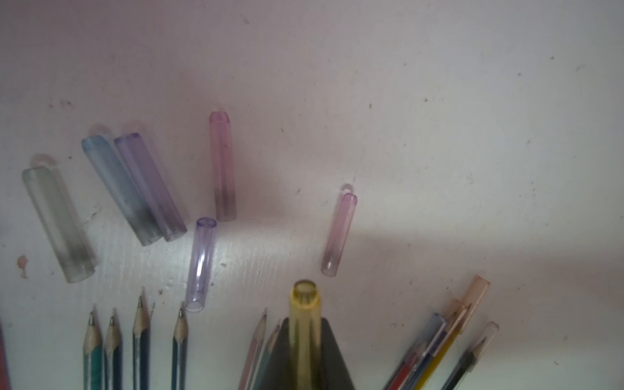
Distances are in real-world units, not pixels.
[request] Straight-line distance, the spot at pixel 504,93 to the spot at pixel 154,303? Round it.
[reply] Somewhere around 0.24m.
[request] distance from camera to the spot at pixel 258,89? Round it.
[reply] The depth is 0.11m.
[request] Judge whether the spot at pixel 313,273 lies more than 0.25m away from the camera. Yes or no?
[reply] no
[request] depth from camera for the spot at pixel 473,44
Round it.
[reply] 0.14m or so.
[request] The spot at pixel 139,46 — depth? Round it.
[reply] Maybe 0.09m.
[request] depth of the spot at pixel 96,14
Round it.
[reply] 0.09m, roughly.
